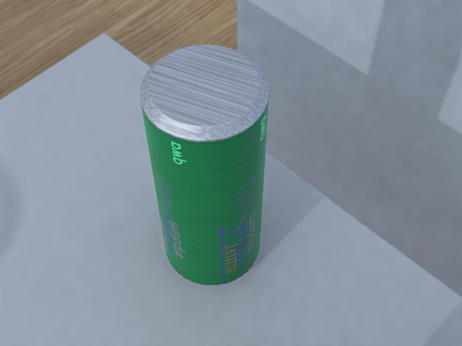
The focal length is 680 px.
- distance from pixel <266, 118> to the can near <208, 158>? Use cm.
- 3.1 cm
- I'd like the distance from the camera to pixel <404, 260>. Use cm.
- 37.9 cm
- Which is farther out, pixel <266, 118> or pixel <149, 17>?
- Pixel <149, 17>
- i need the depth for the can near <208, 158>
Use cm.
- 27.3 cm
